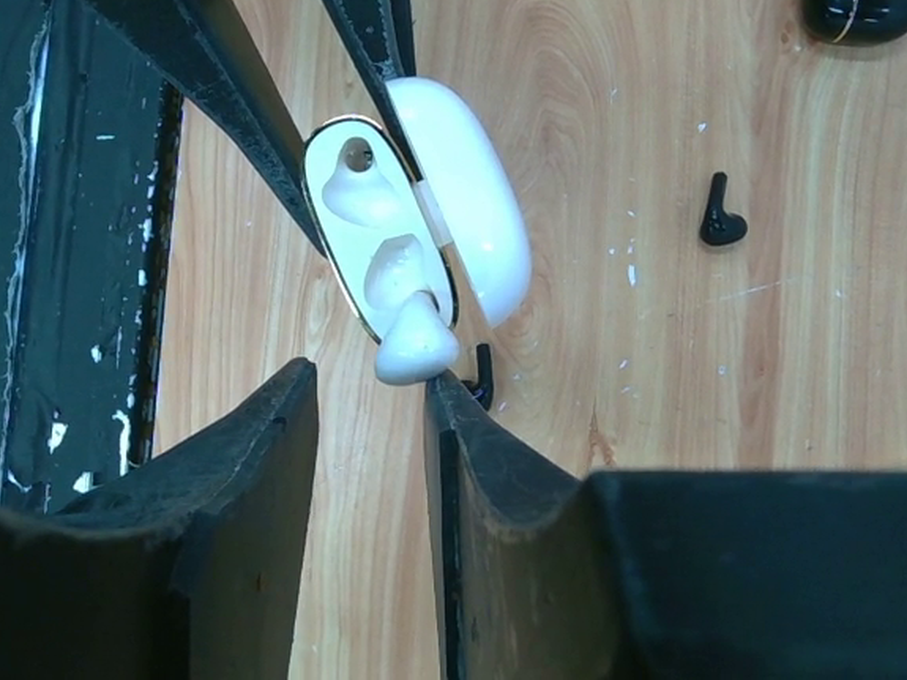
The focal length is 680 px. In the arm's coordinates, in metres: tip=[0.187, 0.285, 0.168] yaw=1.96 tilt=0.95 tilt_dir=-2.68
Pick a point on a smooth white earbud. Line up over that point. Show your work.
Smooth white earbud: pixel (418, 344)
Going straight down, the gripper lands at: (368, 379)
Error right in the picture ≈ 0.012 m
Error up in the picture ≈ 0.008 m
Picture right, in the arm's axes = (cos(yaw), sin(yaw)) = (cos(1.96), sin(1.96)) = (-0.379, 0.925)
Picture up, in the arm's axes = (-sin(yaw), cos(yaw)) = (-0.925, -0.379)
Move = error right × picture right + error up × picture up = 0.012 × (-0.379, 0.925) + 0.008 × (-0.925, -0.379) = (-0.012, 0.008) m
Target = tip + move = (0.187, 0.285) + (-0.012, 0.008) = (0.175, 0.293) m
Length of the move = √((-0.012)² + 0.008²) = 0.014 m
Already lined up (within 0.02 m)? 0.014 < 0.02, so yes
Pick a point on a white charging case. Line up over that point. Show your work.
White charging case: pixel (423, 229)
Going straight down, the gripper lands at: (368, 379)
Error right in the picture ≈ 0.013 m
Error up in the picture ≈ 0.032 m
Picture right, in the arm's axes = (cos(yaw), sin(yaw)) = (cos(1.96), sin(1.96)) = (-0.379, 0.925)
Picture up, in the arm's axes = (-sin(yaw), cos(yaw)) = (-0.925, -0.379)
Move = error right × picture right + error up × picture up = 0.013 × (-0.379, 0.925) + 0.032 × (-0.925, -0.379) = (-0.035, 0.000) m
Target = tip + move = (0.187, 0.285) + (-0.035, 0.000) = (0.152, 0.285) m
Length of the move = √((-0.035)² + 0.000²) = 0.035 m
Already lined up (within 0.02 m)? 0.035 ≥ 0.02, so no
